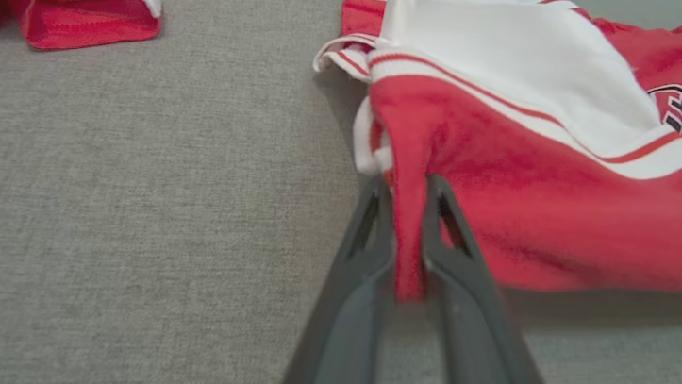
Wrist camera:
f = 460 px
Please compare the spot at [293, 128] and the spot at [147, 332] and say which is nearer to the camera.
spot at [147, 332]
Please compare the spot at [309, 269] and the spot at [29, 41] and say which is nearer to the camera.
spot at [309, 269]
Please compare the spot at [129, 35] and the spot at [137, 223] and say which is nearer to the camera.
spot at [137, 223]
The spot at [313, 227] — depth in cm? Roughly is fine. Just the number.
18
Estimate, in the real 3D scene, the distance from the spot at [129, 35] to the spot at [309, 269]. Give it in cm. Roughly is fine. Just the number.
15
